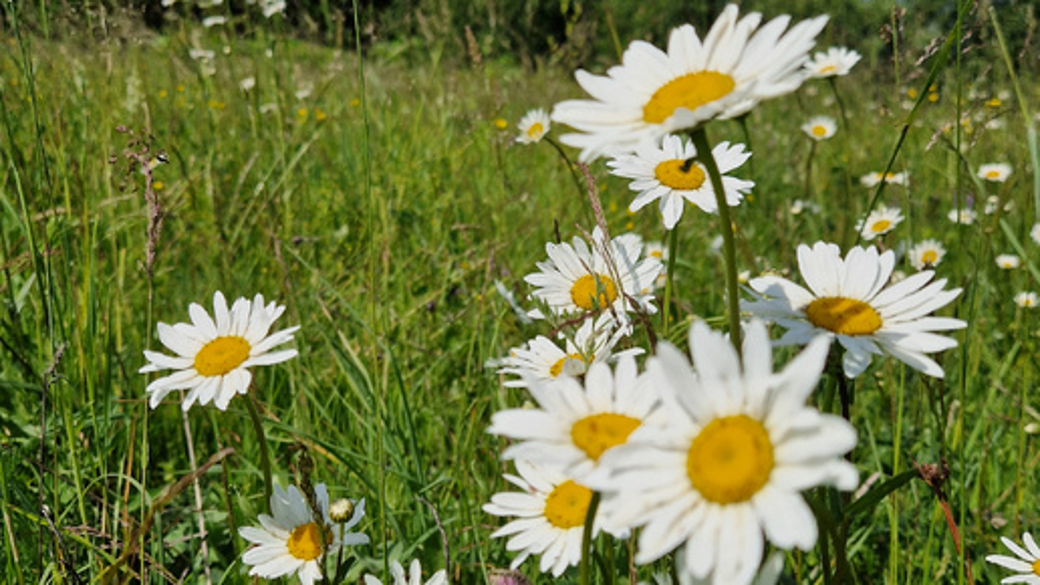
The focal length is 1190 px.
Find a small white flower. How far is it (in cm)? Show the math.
Location: (680, 176)
Edge pixels: (611, 172), (752, 182)
Span in the image = √((752 - 611)² + (182 - 172)²) = 141 px
Actual span ≈ 4.4 cm
Distance from the camera = focal length × actual span / span in the image = 1190 × 4.4 / 141 = 37.1 cm
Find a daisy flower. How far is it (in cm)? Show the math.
Location: (859, 307)
Edge pixels: (750, 283), (962, 327)
Span in the image = √((962 - 750)² + (327 - 283)²) = 217 px
Actual span ≈ 4.5 cm
Distance from the camera = focal length × actual span / span in the image = 1190 × 4.5 / 217 = 24.7 cm
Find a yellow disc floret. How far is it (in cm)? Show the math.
Location: (686, 93)
Edge pixels: (643, 111), (730, 77)
Span in the image = √((730 - 643)² + (111 - 77)²) = 93 px
Actual span ≈ 1.8 cm
Distance from the camera = focal length × actual span / span in the image = 1190 × 1.8 / 93 = 23.0 cm
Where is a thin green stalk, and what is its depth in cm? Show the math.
Location: (724, 232)
Edge pixels: (702, 128), (738, 352)
Span in the image = √((738 - 702)² + (352 - 128)²) = 227 px
Actual span ≈ 4.2 cm
Distance from the camera = focal length × actual span / span in the image = 1190 × 4.2 / 227 = 22.0 cm
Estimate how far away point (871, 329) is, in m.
0.24
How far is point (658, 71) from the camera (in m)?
0.24
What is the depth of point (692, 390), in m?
0.19
